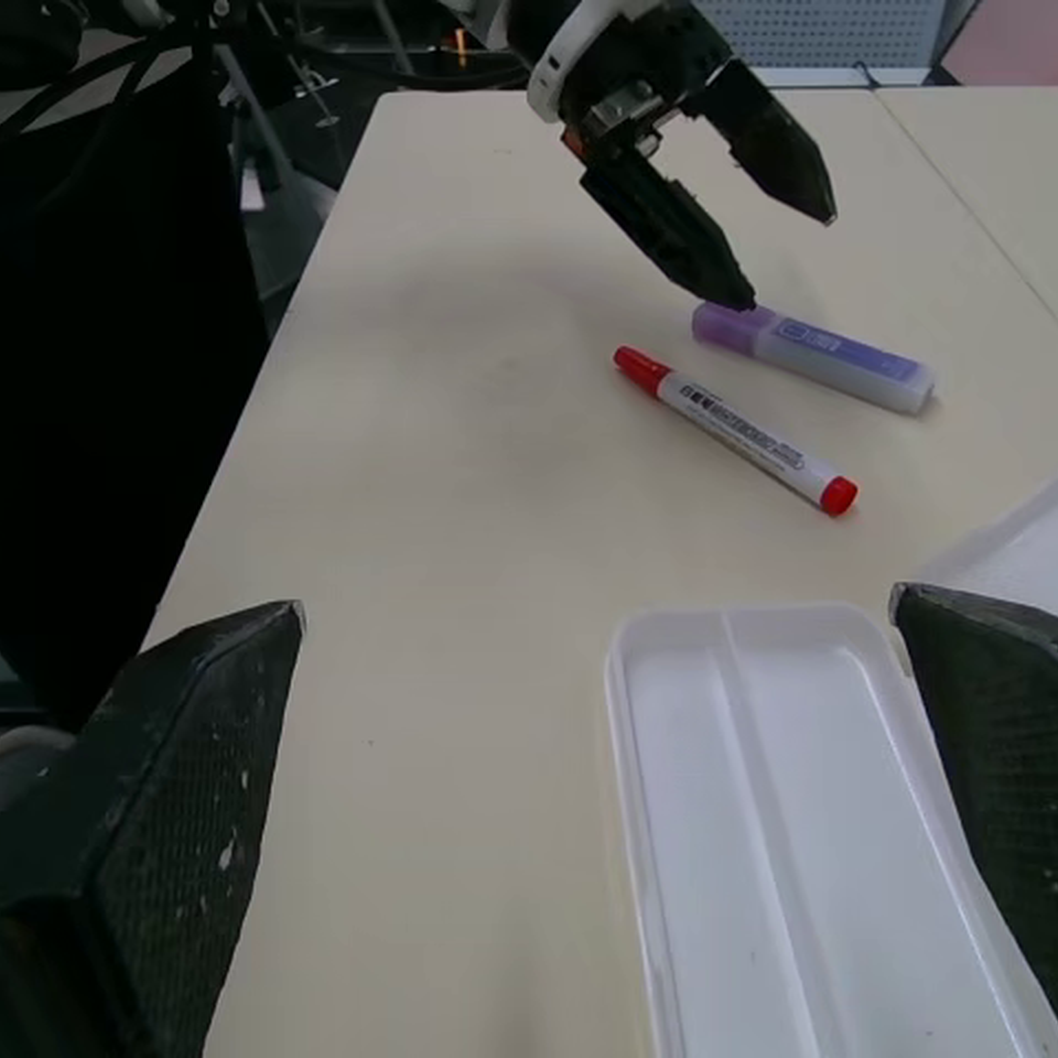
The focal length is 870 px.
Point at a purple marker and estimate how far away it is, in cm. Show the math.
Position in the image: (889, 380)
Edge pixels: (694, 311), (929, 395)
Span in pixels = √((929 − 694)² + (395 − 311)²) = 250 px
Real span ≈ 11.8 cm
Distance = focal length × real span ÷ span in pixels = 870 × 11.8 ÷ 250 = 41.1 cm
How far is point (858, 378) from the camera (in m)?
0.396
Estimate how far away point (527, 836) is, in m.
0.248
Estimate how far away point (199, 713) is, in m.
0.073
